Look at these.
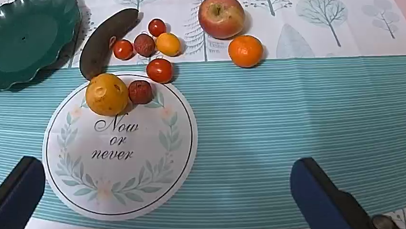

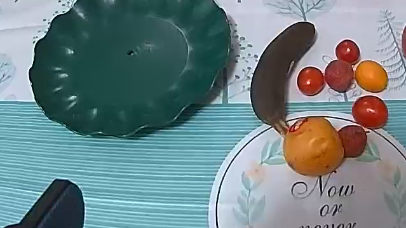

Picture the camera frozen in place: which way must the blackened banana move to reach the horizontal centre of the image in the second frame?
Left.

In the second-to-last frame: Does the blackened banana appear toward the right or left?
Left.

